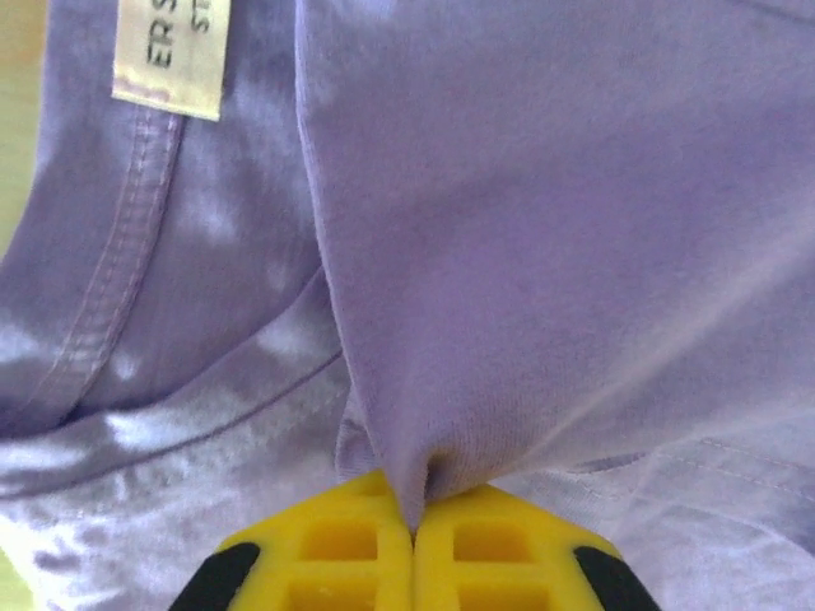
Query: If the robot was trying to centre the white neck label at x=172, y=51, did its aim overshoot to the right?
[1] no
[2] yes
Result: [2]
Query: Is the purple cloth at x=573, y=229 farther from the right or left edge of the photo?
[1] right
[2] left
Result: [2]
